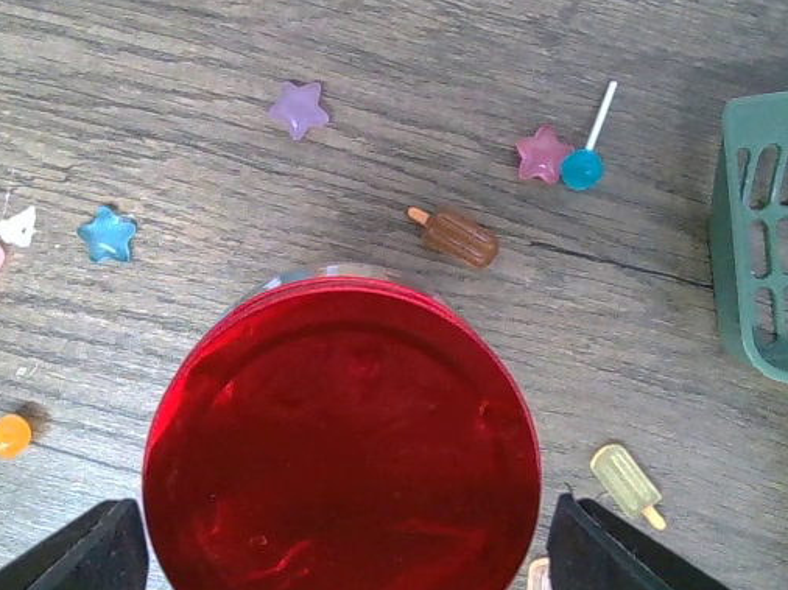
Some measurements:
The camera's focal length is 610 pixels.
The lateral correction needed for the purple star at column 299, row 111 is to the left.
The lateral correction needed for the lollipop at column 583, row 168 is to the right.
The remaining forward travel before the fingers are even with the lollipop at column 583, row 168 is 149 millimeters.
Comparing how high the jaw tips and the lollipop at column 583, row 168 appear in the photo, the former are lower.
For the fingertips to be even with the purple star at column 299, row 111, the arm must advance 163 millimeters.
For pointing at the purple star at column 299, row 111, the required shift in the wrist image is up.
